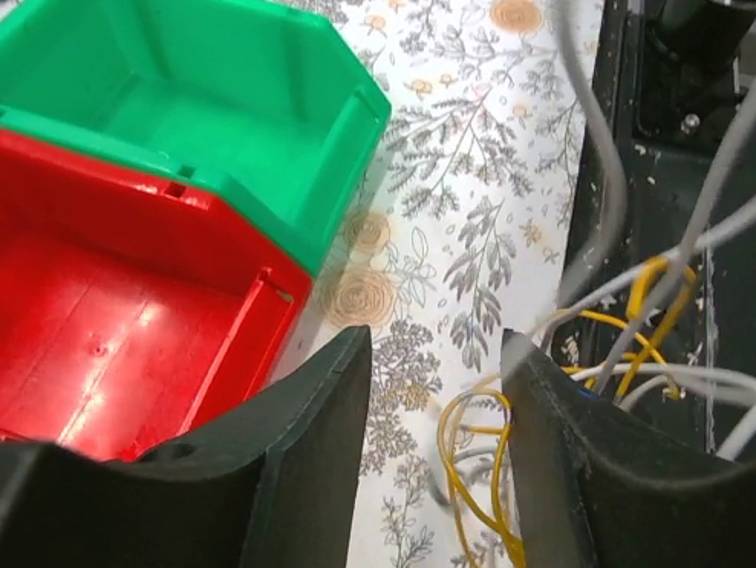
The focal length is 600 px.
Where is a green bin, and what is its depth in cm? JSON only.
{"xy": [233, 95], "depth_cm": 36.6}
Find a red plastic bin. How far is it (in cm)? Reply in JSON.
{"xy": [132, 310], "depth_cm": 30.3}
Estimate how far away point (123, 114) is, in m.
0.360
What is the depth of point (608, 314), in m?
0.339
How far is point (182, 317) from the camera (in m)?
0.304
